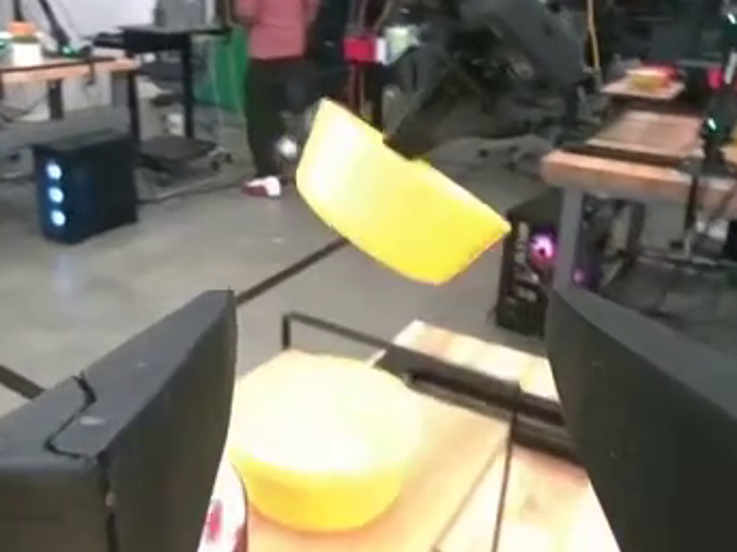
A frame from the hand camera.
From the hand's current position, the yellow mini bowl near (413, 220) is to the right.
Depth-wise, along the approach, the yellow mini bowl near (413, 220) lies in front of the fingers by 0.230 metres.
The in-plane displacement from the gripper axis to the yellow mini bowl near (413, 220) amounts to 0.028 metres right and 0.073 metres down.
